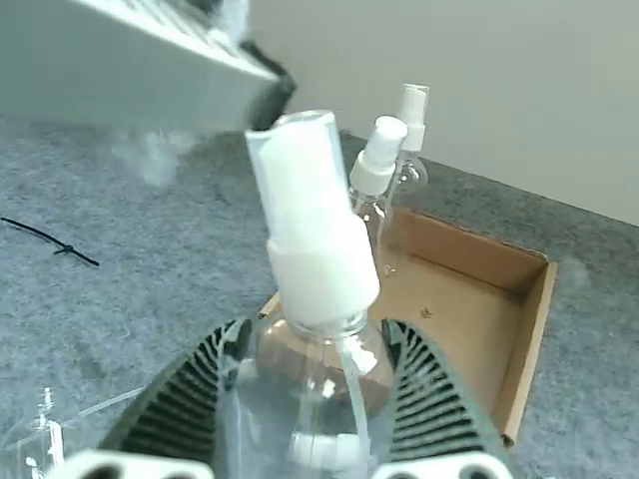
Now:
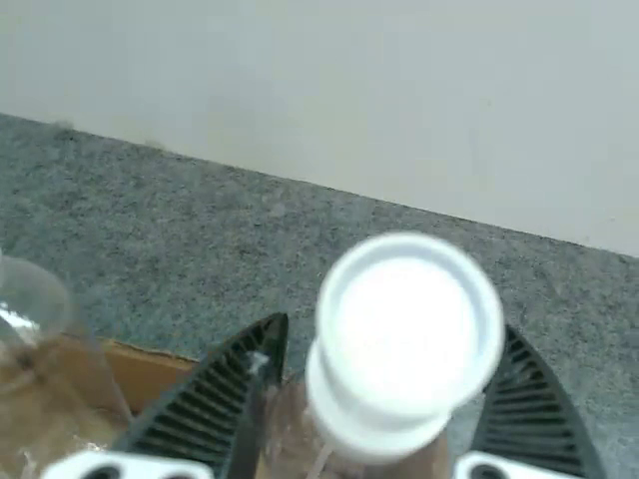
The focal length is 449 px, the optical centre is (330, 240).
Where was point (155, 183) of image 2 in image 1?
hidden
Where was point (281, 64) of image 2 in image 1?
[483, 106]
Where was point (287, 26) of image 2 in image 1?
[492, 86]
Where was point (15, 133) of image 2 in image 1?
hidden
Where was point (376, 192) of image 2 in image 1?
[526, 186]
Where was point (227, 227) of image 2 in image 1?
[436, 190]
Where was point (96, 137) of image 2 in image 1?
[361, 139]
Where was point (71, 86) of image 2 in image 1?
[357, 110]
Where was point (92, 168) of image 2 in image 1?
hidden
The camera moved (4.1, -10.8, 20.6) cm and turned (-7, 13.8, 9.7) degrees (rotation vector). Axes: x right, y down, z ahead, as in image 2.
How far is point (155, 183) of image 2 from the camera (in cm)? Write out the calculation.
In image 1: hidden, so can't triangulate
Depth: about 27.5 cm
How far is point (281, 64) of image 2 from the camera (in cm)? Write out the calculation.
In image 1: (483, 106)
Lens distortion: small
Without the rotation = (483, 106) rotated by (7, -13.8, -9.7) degrees = (345, 36)
Shift in x = 345 - 281 = 64 px
Pixels from centre = 345 - 330 = 15 px
Depth = (focal length * move right - pixels from centre * move ahead) / shift = (449 * 4.1 - 15 * 20.6) / 64 = (1840.9 - 309) / 64 = 1531.9 / 64 = 23.9 cm
